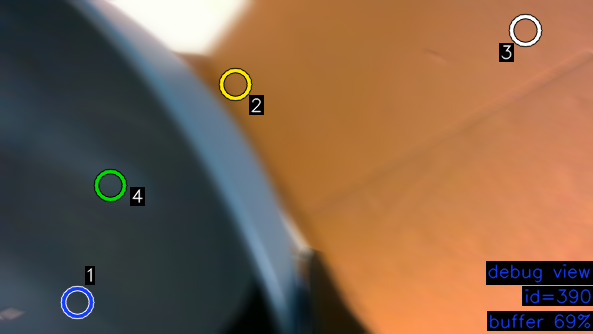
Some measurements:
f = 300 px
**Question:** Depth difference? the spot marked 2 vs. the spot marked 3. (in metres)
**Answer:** 0.249 m behind.

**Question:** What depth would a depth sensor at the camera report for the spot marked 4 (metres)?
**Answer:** I'd estimate 0.124 m.

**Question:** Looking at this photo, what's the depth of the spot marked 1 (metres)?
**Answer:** Roughly 0.141 m.

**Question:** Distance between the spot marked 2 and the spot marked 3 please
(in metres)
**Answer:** It's about 0.496 m.

